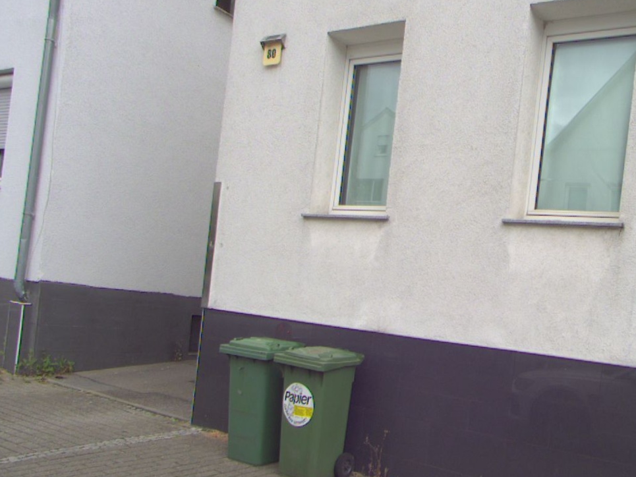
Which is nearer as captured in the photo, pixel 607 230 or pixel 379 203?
pixel 607 230

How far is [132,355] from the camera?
909 centimetres

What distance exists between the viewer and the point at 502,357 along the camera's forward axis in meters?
4.25

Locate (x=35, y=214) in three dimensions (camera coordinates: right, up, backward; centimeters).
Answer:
(-321, 23, -837)

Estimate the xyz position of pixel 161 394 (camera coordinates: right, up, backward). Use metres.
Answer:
(-1.72, -1.70, -7.56)

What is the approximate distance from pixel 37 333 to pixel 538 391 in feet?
20.3

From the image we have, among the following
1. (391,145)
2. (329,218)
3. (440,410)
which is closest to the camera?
(440,410)

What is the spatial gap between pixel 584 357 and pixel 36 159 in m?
6.78

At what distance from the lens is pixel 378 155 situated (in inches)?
219

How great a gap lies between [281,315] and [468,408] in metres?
1.91

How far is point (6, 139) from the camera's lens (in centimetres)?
897

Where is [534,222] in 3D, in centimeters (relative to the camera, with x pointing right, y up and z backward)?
(156, 12, -455)

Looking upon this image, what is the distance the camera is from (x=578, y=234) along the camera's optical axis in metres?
4.07

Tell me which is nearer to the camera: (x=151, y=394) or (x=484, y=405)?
(x=484, y=405)

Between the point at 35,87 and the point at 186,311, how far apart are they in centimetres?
322

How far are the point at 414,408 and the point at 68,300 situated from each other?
5292mm

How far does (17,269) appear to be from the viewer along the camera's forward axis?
8190mm

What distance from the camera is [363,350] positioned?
501cm

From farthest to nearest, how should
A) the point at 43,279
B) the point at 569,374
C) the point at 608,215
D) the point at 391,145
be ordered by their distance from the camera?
the point at 43,279 → the point at 391,145 → the point at 608,215 → the point at 569,374

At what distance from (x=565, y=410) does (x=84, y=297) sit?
6419 millimetres

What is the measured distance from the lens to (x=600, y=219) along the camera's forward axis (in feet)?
13.9

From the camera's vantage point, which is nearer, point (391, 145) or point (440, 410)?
point (440, 410)

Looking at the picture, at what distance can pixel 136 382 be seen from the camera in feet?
27.0
